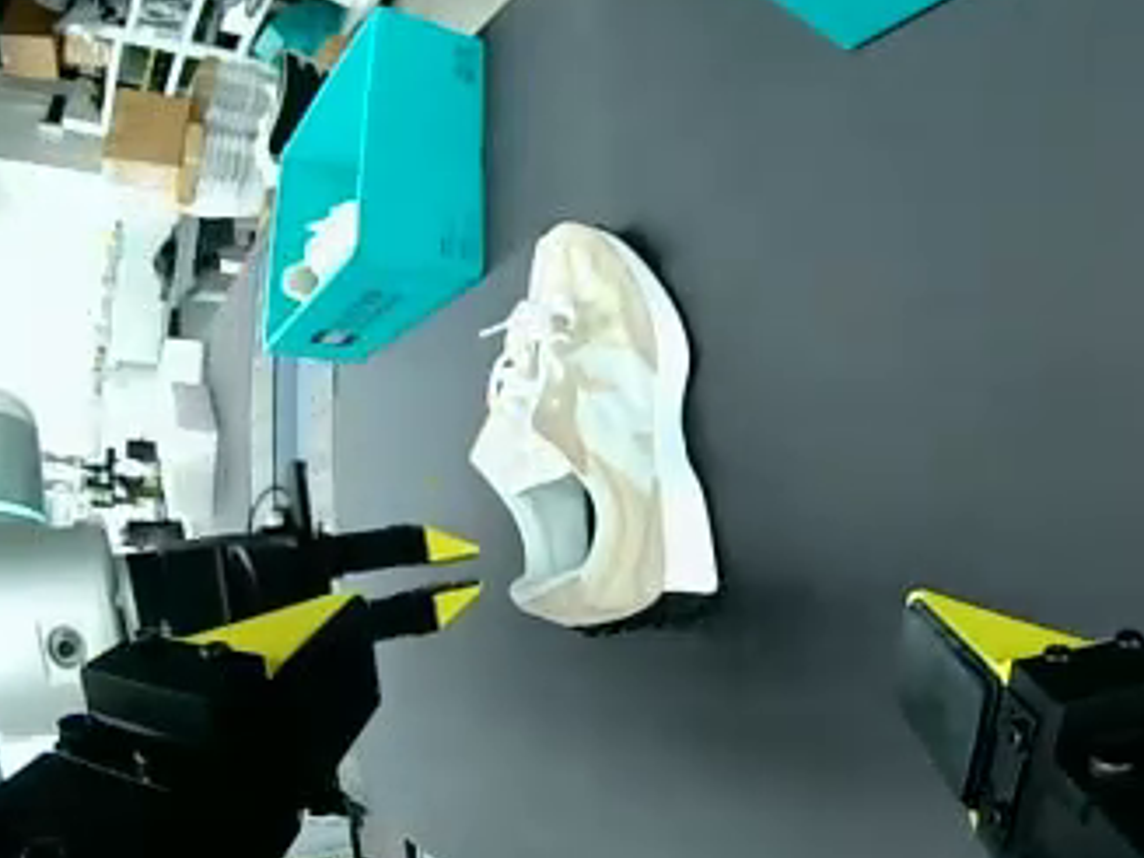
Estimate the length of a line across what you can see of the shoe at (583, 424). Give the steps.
Real span ≈ 12.9 cm
Edge pixels: (478, 438), (680, 412)
Apparent span = √((680 − 478)² + (438 − 412)²) = 204 px
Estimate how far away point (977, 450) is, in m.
0.33
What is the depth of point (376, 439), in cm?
89.2
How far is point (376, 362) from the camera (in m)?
0.92
